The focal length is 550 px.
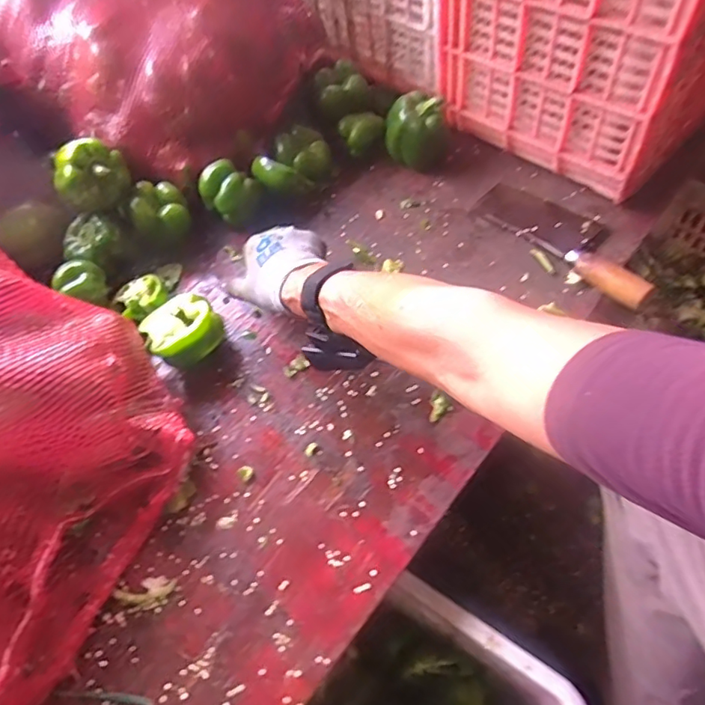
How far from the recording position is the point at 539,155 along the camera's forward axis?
0.730 meters

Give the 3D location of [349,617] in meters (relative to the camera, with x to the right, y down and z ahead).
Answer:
(-0.003, 0.230, 0.474)

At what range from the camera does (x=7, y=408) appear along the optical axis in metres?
0.439

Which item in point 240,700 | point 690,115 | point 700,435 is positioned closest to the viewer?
point 700,435

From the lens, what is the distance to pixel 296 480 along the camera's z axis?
0.547m

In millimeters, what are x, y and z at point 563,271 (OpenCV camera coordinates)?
(254, -98, 661)

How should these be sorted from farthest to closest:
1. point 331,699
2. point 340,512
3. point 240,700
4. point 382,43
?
point 382,43 > point 331,699 > point 340,512 > point 240,700

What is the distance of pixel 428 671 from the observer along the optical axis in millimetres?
619

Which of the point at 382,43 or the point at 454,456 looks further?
the point at 382,43

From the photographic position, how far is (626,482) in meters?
0.268

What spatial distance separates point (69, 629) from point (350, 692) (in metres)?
0.321

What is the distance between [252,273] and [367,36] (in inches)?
19.28

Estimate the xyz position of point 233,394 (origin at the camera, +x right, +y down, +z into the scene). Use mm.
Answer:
(-132, 47, 607)

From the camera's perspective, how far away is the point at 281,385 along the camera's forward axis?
611 mm

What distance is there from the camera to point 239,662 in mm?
461

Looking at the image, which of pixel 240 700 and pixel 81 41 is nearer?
pixel 240 700

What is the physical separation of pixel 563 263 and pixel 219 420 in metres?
0.442

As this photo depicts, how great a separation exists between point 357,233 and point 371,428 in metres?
0.285

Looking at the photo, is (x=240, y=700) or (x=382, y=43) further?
(x=382, y=43)

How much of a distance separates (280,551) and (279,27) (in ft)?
2.178

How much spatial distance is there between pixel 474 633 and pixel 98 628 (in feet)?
1.123

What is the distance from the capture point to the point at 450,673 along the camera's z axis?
0.614 meters

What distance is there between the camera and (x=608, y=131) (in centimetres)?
65.2
